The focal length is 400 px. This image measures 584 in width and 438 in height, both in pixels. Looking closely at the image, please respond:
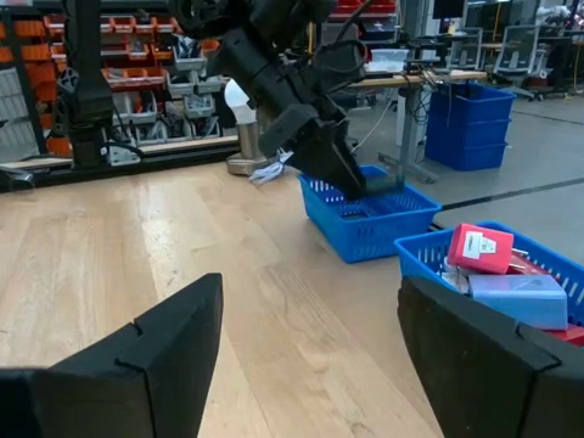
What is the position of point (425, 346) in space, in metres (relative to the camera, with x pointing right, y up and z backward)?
(0.030, -0.029, -0.090)

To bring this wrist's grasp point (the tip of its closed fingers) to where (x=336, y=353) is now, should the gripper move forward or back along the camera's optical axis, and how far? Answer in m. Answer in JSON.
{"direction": "forward", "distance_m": 0.198}

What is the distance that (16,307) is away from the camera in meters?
0.354

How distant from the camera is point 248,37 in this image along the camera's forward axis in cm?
39.0

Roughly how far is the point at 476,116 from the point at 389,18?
1857 millimetres

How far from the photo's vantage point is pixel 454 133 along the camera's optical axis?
118.24 inches

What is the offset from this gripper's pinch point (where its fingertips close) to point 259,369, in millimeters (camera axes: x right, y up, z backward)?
(-29, -92, -179)

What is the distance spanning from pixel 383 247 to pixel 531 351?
368 mm

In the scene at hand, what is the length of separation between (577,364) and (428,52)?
460.5 centimetres

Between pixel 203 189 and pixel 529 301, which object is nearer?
pixel 529 301

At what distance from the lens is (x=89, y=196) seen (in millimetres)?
599

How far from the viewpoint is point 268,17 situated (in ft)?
1.211

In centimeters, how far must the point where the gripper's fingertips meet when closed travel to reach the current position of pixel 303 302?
26.3

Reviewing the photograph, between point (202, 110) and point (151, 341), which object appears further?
point (202, 110)

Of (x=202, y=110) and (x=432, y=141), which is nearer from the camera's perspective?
(x=202, y=110)

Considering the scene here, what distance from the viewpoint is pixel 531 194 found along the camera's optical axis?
269.1 cm

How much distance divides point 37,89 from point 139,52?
0.682 metres

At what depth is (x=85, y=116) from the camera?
24.02 inches

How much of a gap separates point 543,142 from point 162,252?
411.3 centimetres

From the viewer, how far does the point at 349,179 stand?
395 millimetres

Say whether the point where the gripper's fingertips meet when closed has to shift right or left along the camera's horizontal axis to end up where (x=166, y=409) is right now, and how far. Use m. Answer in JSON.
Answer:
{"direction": "left", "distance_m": 0.025}

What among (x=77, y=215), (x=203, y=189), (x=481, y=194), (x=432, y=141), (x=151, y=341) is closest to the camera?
(x=151, y=341)

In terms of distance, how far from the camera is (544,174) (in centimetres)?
299.2

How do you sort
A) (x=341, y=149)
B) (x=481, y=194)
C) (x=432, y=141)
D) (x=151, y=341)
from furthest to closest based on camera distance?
(x=432, y=141), (x=481, y=194), (x=341, y=149), (x=151, y=341)

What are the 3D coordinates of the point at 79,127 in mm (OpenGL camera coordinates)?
(-352, 152, -629)

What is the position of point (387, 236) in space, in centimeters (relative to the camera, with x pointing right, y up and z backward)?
(10.0, -1.9, -42.0)

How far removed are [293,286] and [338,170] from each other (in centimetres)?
12.3
